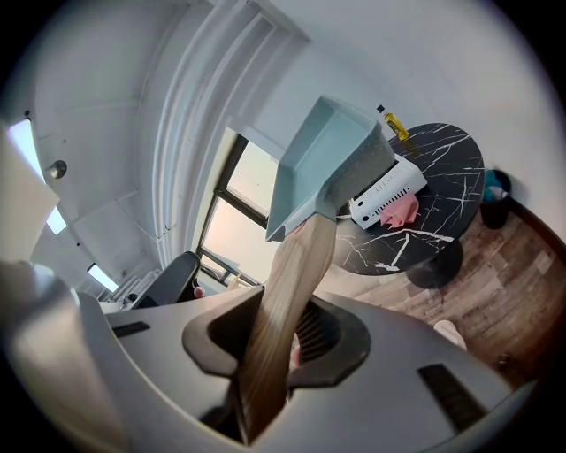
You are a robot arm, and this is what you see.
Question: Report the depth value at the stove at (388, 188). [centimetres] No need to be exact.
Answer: 34 cm

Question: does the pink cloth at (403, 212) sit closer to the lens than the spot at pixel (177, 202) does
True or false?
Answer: True

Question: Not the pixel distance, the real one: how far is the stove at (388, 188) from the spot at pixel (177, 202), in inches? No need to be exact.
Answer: 81 in

